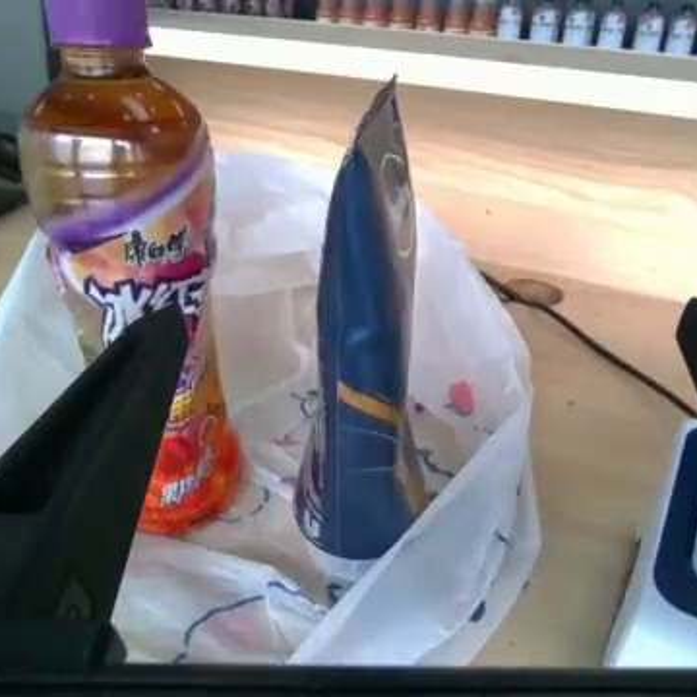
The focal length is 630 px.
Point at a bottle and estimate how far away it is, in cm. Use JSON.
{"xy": [115, 148], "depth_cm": 19.9}
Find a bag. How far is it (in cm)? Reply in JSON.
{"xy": [223, 597], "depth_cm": 25.9}
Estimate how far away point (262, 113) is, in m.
0.57
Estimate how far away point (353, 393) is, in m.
0.20
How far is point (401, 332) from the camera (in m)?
0.20
